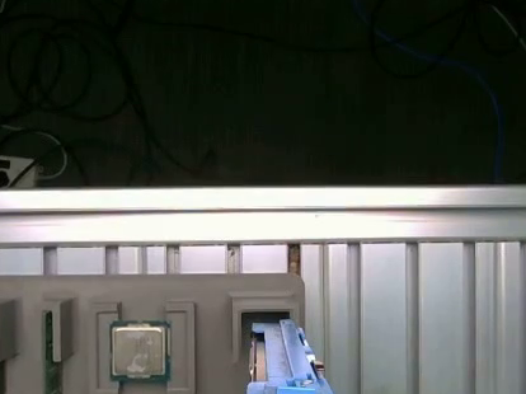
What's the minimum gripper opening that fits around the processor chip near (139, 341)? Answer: about 33 mm
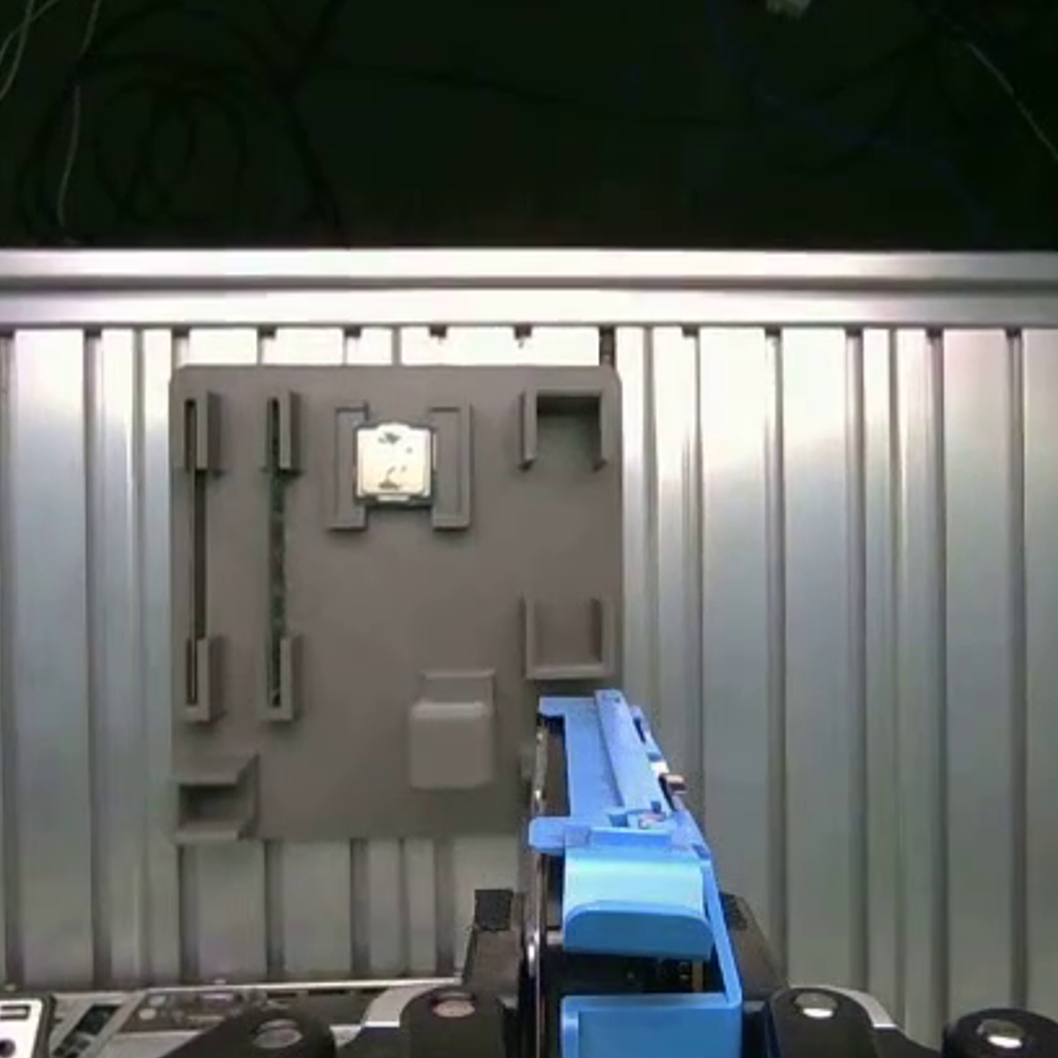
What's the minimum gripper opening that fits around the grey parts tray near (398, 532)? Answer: about 200 mm
